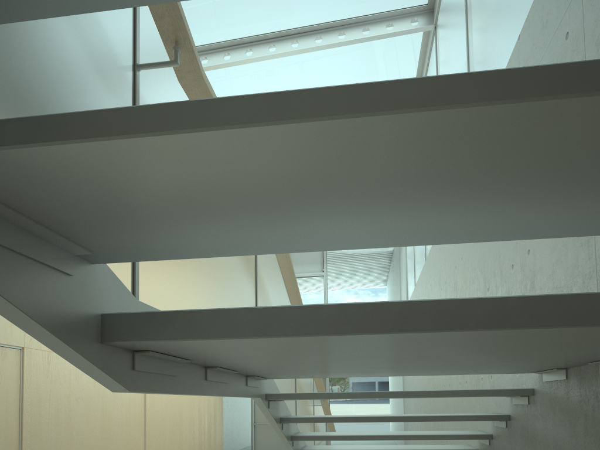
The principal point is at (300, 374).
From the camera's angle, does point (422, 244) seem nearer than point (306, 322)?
Yes

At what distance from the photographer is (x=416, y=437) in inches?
148

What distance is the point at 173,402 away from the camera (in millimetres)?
9829

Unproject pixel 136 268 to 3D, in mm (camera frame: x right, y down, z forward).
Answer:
(-444, -287, 1355)

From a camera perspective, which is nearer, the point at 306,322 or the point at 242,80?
the point at 306,322

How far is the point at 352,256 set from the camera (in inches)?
512

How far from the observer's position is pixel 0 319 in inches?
205

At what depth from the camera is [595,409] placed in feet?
6.63

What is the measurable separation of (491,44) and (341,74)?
4.26m

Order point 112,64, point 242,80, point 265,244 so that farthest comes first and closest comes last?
point 242,80, point 112,64, point 265,244

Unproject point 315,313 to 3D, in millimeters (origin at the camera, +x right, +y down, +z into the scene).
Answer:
(33, -129, 1068)

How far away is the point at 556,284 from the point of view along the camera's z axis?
240cm

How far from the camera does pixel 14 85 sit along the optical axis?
2.95 feet

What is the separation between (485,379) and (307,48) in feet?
16.5

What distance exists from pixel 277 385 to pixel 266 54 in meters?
5.09

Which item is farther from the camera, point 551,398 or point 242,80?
point 242,80

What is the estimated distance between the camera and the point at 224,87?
7.33 meters

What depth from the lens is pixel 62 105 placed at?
1.04 meters

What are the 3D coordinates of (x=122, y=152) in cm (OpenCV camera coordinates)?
(-22, -28, 62)

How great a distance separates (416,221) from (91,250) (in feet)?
2.11

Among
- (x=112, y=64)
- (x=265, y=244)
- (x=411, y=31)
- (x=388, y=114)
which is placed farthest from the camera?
(x=411, y=31)

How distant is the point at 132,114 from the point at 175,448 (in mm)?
9714

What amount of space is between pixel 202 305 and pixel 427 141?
141 centimetres
